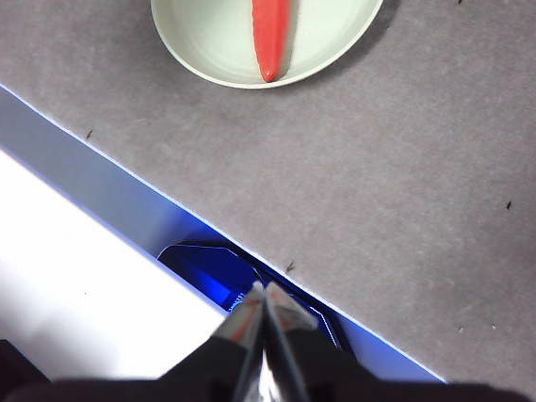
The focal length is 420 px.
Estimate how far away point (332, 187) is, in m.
0.332
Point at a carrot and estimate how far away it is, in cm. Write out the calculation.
Position in the image: (275, 35)
Endpoints: (253, 36), (286, 36)
Apparent span = 286 - 253 = 33 px
Real span: about 2.7 cm
Depth = focal length * real span / apparent span = 420 * 2.7 / 33 = 34.4 cm
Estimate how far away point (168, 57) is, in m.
0.381
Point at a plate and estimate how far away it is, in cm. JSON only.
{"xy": [204, 25], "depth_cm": 37.9}
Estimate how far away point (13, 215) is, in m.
0.385
